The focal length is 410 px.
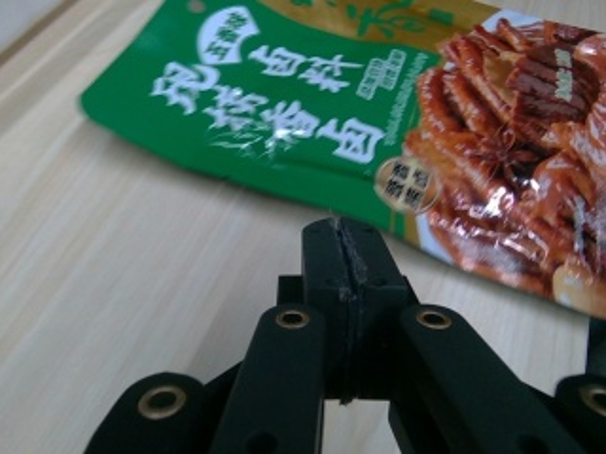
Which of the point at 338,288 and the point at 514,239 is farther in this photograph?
the point at 514,239

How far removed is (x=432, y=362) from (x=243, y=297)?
0.10 m

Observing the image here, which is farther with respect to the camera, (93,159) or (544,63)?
(544,63)

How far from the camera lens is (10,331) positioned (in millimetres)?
142

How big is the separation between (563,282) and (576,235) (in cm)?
2.1

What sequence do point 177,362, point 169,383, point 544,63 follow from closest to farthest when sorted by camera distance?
point 169,383 < point 177,362 < point 544,63

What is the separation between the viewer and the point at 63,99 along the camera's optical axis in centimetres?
18.8

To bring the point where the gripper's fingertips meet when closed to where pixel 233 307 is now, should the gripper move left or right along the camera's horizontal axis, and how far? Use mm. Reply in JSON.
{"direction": "left", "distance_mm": 34}

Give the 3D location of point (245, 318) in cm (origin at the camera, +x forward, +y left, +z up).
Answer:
(14.9, 2.1, -3.3)

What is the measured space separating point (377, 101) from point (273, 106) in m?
0.05

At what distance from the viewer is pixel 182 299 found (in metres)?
0.15

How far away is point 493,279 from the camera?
0.530 feet

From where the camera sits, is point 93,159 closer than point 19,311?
No

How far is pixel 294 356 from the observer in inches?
2.45

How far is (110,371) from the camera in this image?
13.8 centimetres

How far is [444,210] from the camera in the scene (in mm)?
162

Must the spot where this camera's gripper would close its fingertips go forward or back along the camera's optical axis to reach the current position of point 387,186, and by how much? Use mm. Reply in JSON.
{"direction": "forward", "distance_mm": 52}

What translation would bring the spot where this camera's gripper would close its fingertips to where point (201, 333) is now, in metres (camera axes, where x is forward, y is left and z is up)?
(0.032, 0.045, -0.030)

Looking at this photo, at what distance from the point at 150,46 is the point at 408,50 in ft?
0.40

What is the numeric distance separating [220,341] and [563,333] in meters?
0.13

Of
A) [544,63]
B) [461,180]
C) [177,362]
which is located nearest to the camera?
[177,362]

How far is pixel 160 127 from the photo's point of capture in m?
0.17

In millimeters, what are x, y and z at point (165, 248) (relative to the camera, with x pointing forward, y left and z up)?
(159, 53, -8)

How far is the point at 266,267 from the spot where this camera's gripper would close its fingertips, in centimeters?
5.1

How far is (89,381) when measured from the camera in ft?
0.45

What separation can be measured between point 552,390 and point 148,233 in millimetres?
160

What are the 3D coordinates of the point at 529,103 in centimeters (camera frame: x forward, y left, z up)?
(18.7, -10.3, 5.7)
